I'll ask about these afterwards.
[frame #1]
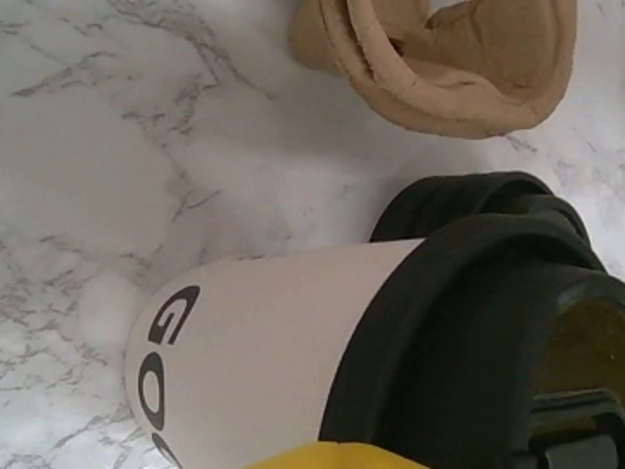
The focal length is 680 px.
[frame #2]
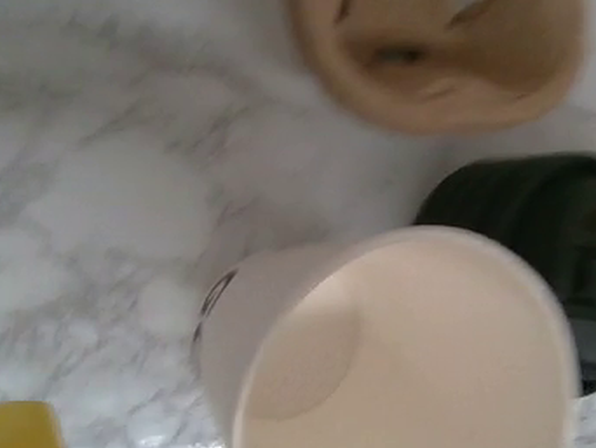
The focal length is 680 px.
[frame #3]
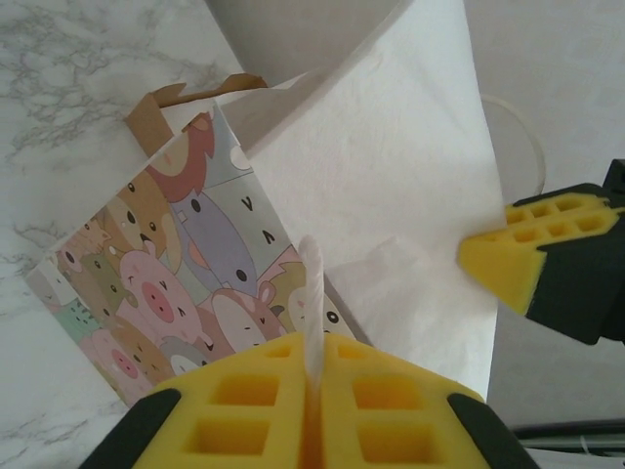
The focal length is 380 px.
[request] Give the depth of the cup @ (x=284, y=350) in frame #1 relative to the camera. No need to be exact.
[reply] 12 centimeters, roughly.
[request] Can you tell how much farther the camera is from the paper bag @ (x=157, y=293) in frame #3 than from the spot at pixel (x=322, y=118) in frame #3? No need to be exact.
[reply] About 7 centimeters further away.
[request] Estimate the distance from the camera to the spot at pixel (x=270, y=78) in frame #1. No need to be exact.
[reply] 22 centimeters.
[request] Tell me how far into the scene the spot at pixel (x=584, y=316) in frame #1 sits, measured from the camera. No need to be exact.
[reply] 12 centimeters or so.
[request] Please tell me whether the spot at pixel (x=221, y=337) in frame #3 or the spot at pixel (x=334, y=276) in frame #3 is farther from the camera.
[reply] The spot at pixel (x=221, y=337) in frame #3 is more distant.
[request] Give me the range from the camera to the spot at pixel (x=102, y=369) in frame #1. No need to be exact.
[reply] Looks like 19 centimeters.
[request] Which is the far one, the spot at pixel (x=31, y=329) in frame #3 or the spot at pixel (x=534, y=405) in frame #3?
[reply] The more distant is the spot at pixel (x=534, y=405) in frame #3.
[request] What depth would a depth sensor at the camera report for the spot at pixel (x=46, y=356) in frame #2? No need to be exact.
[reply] That's 23 centimeters.
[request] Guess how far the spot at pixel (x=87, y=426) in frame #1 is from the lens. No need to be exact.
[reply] I'd say 18 centimeters.
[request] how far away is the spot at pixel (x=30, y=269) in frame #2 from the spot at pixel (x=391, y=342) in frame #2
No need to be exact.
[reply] approx 12 centimeters
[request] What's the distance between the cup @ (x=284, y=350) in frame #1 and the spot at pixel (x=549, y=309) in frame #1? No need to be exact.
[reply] 5 centimeters or so.
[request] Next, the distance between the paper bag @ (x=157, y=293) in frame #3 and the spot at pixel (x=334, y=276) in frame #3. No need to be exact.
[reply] 11 centimeters or so.
